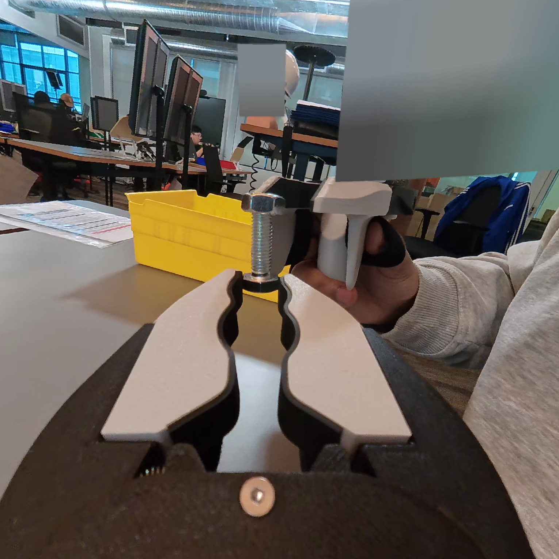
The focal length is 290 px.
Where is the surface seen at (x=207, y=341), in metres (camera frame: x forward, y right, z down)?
(0.086, -0.022, 0.019)

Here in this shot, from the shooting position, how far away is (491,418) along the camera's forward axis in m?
0.215

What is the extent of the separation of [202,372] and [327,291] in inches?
5.97

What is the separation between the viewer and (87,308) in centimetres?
30.8

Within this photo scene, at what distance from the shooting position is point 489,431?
21.1 centimetres

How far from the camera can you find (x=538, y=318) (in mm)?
222

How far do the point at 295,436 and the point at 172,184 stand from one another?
3461mm

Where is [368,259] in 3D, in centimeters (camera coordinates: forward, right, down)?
(18.9, 5.5, -1.2)

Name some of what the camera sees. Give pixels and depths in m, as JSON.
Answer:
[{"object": "grey sleeve", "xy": [557, 363], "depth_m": 0.198}, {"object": "grey table", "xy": [7, 306], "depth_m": 0.281}, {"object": "nut", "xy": [259, 284], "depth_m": 0.132}, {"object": "paper sheet", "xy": [56, 220], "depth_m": 0.570}, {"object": "yellow bin", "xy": [189, 226], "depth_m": 0.398}, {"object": "silver bolt", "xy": [261, 237], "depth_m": 0.128}]

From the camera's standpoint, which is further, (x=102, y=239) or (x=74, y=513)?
(x=102, y=239)

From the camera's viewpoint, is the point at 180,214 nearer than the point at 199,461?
No

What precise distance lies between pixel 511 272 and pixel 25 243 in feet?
2.124

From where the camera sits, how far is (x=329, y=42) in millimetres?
4689

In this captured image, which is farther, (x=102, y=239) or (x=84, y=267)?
(x=102, y=239)

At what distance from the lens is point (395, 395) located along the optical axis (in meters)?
0.072

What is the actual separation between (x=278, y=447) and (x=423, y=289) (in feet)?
0.586

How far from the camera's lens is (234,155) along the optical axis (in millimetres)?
4745

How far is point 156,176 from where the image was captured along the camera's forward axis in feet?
3.831
